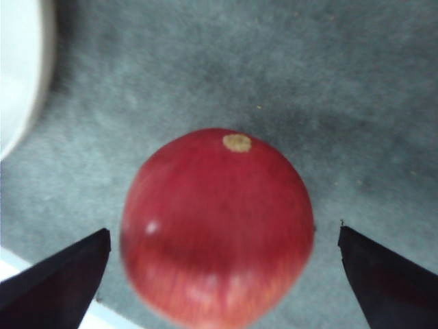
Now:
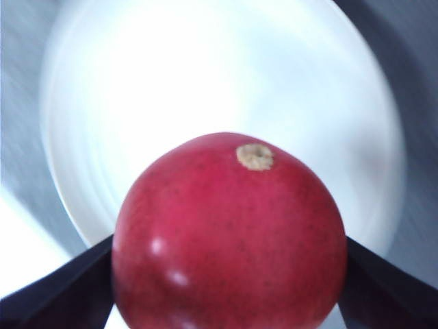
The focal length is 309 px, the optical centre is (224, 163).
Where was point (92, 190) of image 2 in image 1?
out of view
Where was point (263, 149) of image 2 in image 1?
moved
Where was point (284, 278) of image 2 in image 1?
moved
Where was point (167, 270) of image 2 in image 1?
moved
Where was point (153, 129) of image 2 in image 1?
out of view
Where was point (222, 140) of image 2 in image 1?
moved
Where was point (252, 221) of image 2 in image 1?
moved
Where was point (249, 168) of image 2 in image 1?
moved
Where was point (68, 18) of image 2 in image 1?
out of view
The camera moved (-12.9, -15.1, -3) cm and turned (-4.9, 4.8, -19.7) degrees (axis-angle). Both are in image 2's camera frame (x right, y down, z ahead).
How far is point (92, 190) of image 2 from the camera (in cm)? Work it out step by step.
Same point in image 1: out of view, so can't triangulate
Depth ≈ 21.9 cm
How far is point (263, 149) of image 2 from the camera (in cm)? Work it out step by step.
Same point in image 1: it moved, so can't triangulate
Depth ≈ 8.8 cm
